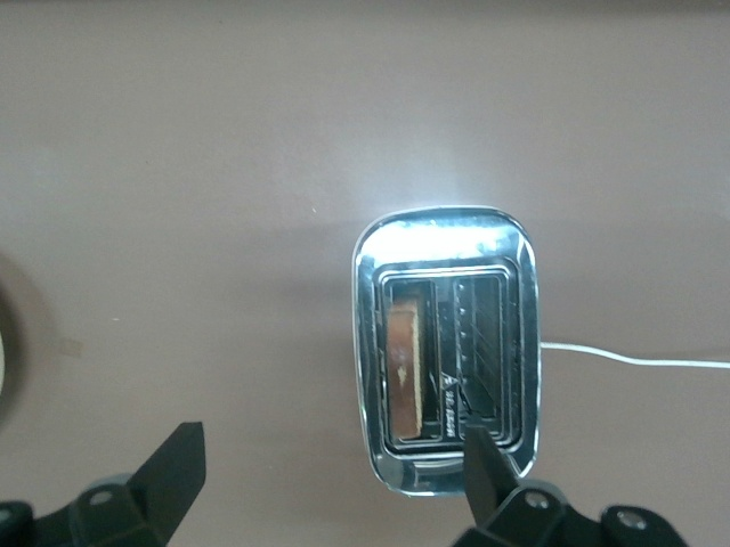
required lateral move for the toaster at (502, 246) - right
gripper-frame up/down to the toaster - 6.0 cm up
